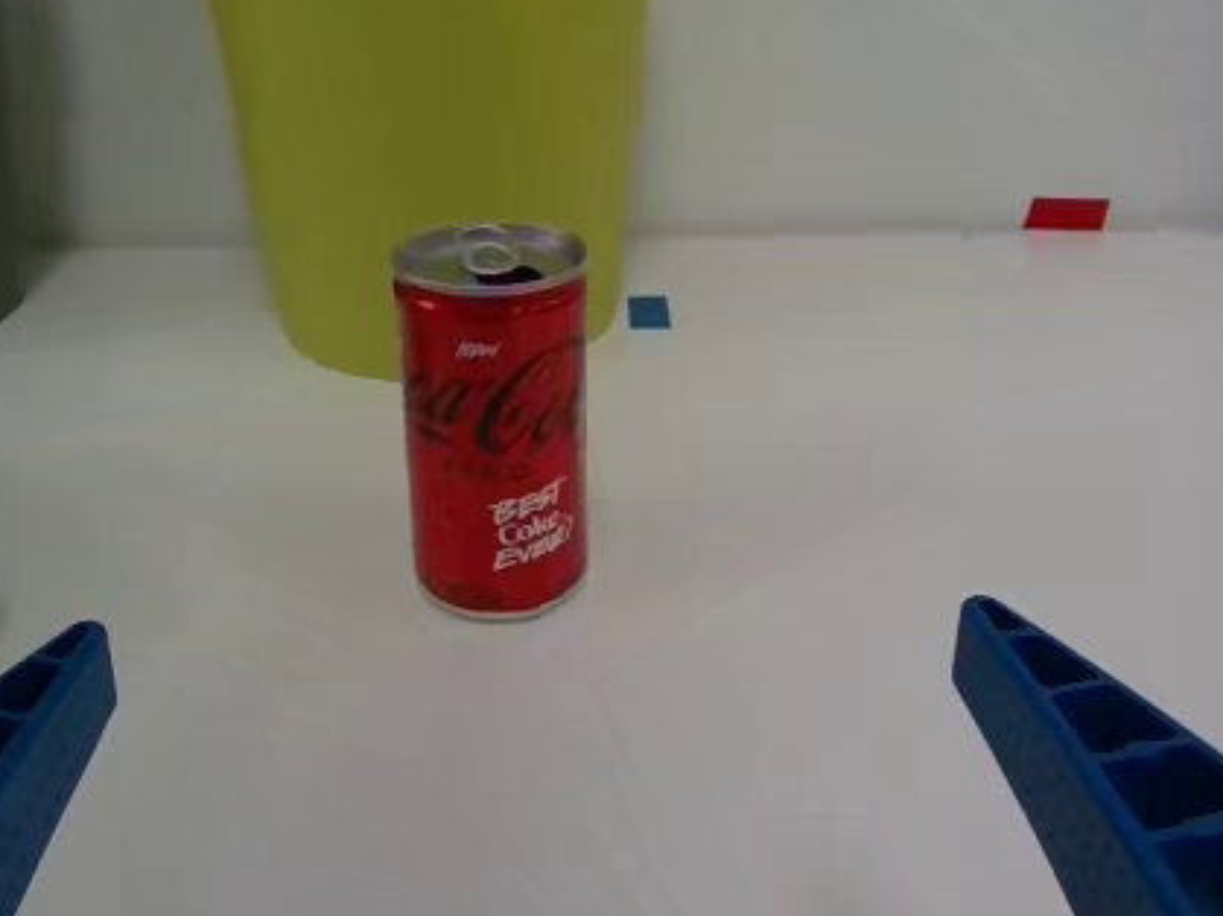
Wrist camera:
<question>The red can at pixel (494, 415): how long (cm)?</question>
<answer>10.9 cm</answer>
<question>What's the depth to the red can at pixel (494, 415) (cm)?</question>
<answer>29.8 cm</answer>
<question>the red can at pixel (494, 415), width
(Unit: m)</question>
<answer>0.049 m</answer>
